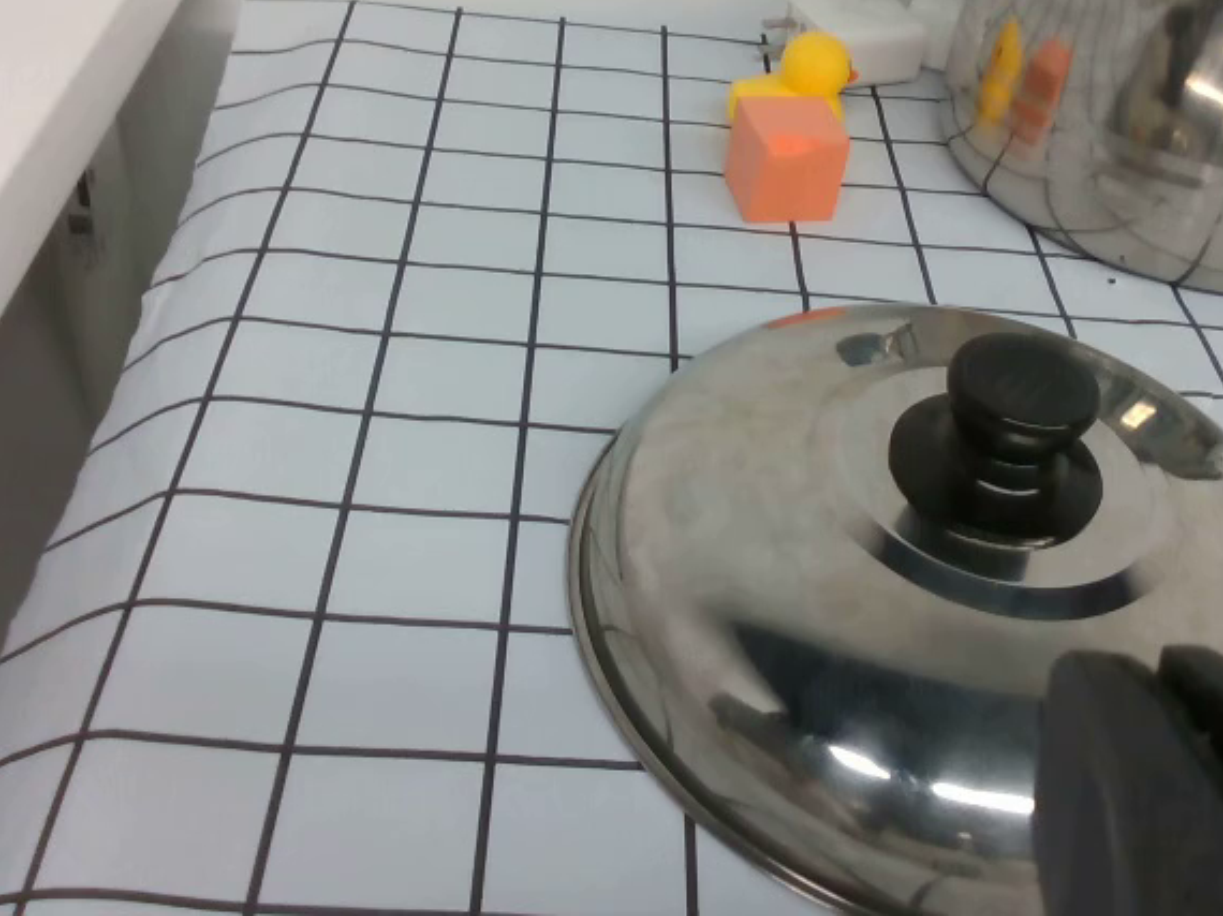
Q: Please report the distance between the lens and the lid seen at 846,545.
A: 12.2 inches.
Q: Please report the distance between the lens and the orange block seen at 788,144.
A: 19.0 inches.
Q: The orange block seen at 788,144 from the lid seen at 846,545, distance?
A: 8.5 inches.
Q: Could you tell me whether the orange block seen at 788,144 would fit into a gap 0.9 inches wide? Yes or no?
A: No.
